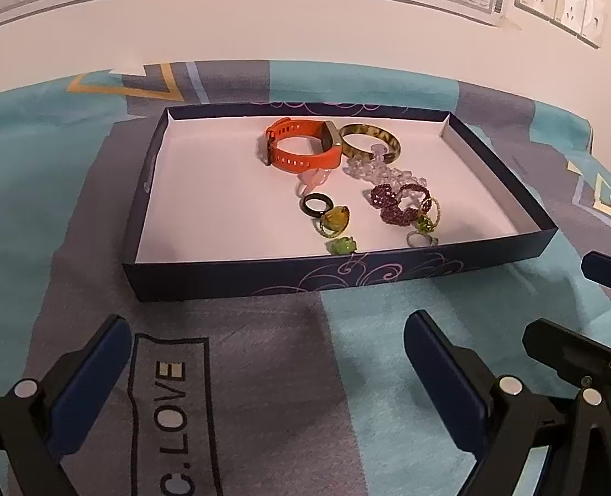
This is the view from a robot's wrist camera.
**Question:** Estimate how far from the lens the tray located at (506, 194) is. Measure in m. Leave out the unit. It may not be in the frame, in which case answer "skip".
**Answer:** 0.266

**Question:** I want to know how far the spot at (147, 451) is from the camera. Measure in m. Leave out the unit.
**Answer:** 0.118

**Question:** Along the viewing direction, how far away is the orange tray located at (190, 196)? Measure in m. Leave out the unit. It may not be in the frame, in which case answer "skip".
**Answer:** skip

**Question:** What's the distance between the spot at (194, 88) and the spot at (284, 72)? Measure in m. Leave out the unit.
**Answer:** 0.104

